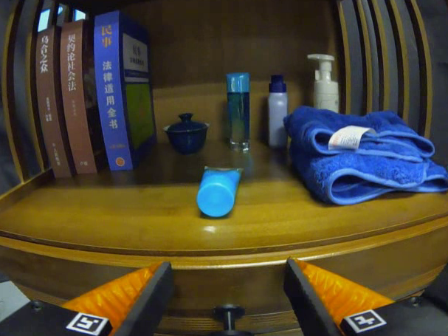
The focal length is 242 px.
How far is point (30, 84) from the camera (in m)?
0.24
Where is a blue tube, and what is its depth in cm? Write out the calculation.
Position in the image: (218, 190)
Edge pixels: (198, 187), (236, 196)
Apparent span = √((236 − 198)² + (196 − 187)²) = 39 px
Actual span ≈ 2.9 cm
Depth = focal length × actual span ÷ apparent span = 242 × 2.9 ÷ 39 = 18.0 cm
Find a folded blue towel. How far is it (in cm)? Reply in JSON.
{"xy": [365, 162], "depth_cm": 18.6}
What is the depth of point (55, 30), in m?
0.22
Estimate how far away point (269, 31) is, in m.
0.39
